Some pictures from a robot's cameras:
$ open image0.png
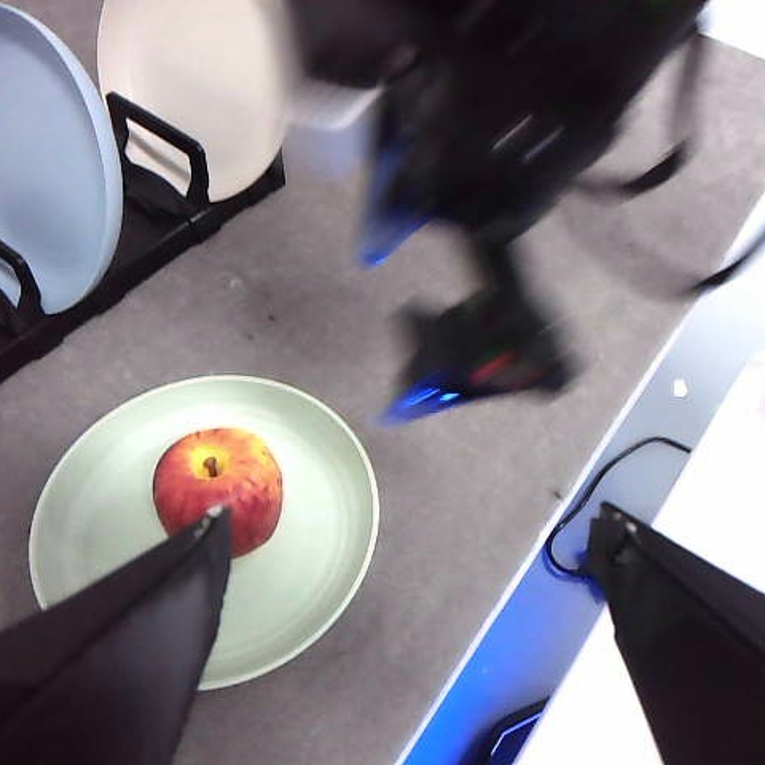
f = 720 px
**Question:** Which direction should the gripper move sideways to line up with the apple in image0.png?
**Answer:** left

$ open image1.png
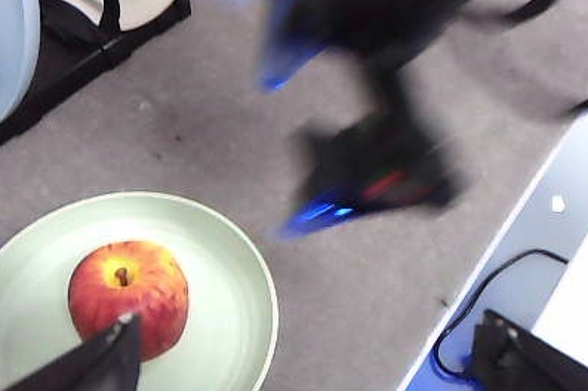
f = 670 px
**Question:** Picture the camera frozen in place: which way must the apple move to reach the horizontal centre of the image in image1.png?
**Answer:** right

